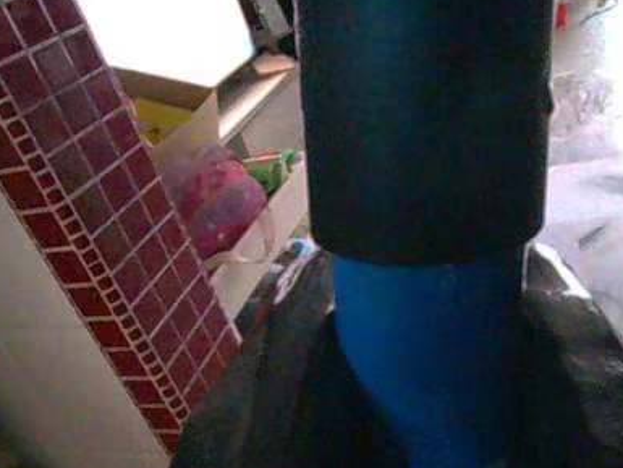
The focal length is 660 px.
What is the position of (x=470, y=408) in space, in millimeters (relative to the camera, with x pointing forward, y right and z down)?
(66, 16, 18)

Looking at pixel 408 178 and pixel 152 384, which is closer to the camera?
pixel 408 178

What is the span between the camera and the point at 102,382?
883 millimetres

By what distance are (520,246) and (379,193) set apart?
0.60 inches

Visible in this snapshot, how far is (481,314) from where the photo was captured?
6.2 centimetres

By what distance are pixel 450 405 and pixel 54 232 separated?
734 mm

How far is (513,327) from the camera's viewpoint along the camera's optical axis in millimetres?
66

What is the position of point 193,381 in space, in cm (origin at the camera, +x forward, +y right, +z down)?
(89.8, -15.6, 19.7)

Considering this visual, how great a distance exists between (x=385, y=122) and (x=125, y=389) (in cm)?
87.1

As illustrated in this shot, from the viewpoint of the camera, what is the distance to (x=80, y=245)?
749 millimetres

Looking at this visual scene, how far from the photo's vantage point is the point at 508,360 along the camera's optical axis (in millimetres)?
67

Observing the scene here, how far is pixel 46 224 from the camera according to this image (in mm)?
736

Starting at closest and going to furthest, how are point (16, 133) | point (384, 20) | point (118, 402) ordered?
1. point (384, 20)
2. point (16, 133)
3. point (118, 402)

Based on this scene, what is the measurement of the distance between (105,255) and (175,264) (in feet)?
0.42

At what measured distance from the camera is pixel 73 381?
912 millimetres

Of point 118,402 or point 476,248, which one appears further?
point 118,402

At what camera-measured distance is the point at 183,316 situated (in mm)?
896

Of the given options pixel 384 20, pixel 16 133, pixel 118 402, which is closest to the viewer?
pixel 384 20

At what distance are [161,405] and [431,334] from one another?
844mm

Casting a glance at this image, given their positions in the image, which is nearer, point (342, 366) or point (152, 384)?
point (342, 366)

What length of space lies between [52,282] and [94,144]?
0.547 ft

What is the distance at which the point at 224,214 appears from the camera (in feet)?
3.61

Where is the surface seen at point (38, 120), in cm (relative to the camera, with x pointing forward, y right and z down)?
(70.4, -27.7, -11.5)
